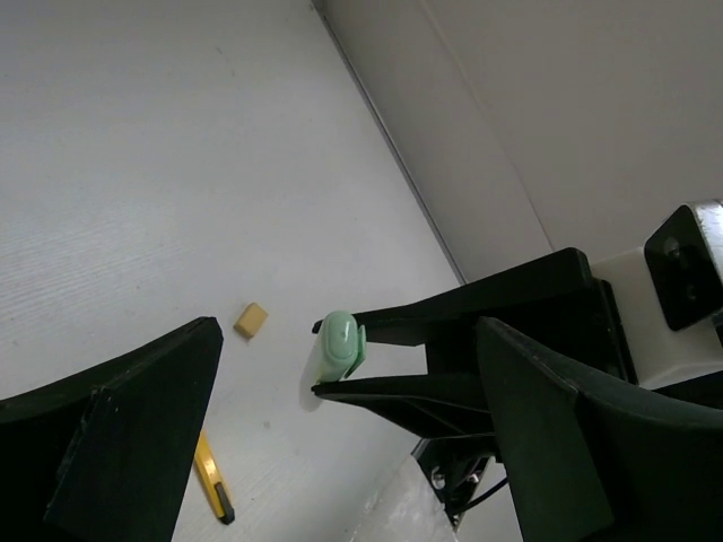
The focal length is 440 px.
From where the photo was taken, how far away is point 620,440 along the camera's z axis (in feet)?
0.211

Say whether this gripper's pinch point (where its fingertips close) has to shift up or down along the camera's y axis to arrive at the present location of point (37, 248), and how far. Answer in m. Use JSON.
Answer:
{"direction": "up", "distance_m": 0.039}

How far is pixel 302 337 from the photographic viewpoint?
0.518m

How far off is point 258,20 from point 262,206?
309 millimetres

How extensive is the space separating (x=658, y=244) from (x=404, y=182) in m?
0.638

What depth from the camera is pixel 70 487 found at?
7.3 cm

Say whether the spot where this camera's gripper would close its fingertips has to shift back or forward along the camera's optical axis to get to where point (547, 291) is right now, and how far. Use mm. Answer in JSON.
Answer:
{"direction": "forward", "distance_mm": 39}

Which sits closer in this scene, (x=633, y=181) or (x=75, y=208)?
(x=75, y=208)

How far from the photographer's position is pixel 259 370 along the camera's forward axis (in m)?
0.463

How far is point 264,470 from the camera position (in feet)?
1.421

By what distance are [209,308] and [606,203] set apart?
2.057ft

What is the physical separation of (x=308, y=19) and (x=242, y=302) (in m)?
0.531

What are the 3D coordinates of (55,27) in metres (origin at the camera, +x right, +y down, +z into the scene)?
(-0.298, -0.241, 0.423)

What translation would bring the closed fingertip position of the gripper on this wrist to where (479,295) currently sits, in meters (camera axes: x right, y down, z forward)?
(0.057, -0.008, 0.049)

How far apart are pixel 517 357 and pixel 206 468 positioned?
1.190 ft

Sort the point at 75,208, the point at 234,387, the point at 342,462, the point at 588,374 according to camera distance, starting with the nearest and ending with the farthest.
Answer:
the point at 588,374 → the point at 75,208 → the point at 234,387 → the point at 342,462

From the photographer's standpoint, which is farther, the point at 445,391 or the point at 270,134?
the point at 270,134

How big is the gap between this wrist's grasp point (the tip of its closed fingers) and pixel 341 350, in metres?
0.023

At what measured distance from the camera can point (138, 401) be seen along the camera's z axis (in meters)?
0.094

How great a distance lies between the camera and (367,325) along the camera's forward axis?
197 mm

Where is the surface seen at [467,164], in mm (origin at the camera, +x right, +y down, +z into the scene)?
(187, -206, 805)

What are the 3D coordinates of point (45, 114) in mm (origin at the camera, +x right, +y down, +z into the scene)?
(-286, -146, 392)

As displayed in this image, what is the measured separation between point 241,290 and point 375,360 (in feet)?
0.686

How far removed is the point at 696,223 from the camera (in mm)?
153

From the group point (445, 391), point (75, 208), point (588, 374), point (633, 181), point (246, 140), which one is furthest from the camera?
point (633, 181)

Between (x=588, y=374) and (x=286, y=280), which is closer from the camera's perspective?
(x=588, y=374)

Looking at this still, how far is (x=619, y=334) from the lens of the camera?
0.182 m
